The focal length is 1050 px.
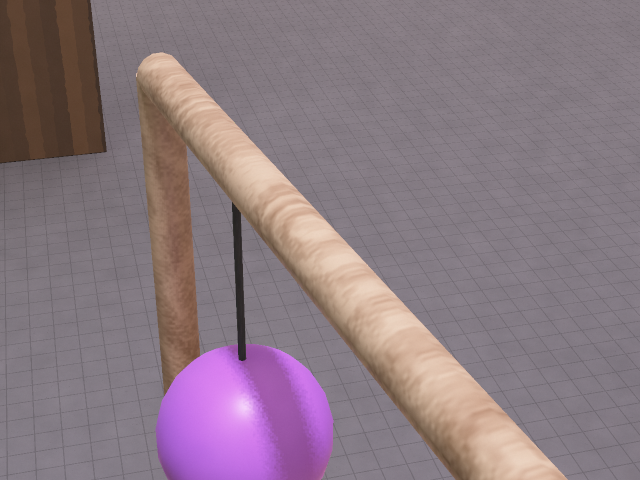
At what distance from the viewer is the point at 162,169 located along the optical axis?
1.156 ft

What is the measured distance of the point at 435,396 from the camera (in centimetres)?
19.2

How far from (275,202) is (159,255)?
0.13 metres

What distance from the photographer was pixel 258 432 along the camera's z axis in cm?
30.9

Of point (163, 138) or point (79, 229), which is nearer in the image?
point (163, 138)

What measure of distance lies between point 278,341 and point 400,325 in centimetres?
182.6

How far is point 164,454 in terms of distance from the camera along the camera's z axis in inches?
12.63

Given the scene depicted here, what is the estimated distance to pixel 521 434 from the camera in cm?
18.3

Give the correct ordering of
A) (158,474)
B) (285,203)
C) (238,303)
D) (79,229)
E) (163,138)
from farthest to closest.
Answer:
1. (79,229)
2. (158,474)
3. (163,138)
4. (238,303)
5. (285,203)

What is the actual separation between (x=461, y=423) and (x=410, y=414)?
0.55 inches

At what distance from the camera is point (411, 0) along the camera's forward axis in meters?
3.84

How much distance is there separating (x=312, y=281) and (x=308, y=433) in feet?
0.32

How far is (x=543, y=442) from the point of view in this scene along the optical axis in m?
1.78

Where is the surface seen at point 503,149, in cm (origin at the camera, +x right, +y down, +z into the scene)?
(48.4, -23.9, 276.3)

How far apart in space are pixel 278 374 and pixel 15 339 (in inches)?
71.09

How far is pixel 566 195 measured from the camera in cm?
254.5

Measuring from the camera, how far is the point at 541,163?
2.69 m

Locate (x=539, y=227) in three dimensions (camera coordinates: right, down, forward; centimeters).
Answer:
(50.5, -2.9, 241.0)

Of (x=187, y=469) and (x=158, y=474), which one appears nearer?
(x=187, y=469)

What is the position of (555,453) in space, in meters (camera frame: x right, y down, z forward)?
(0.395, 0.358, 1.757)

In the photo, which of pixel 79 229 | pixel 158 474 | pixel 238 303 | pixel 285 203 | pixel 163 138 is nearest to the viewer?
pixel 285 203
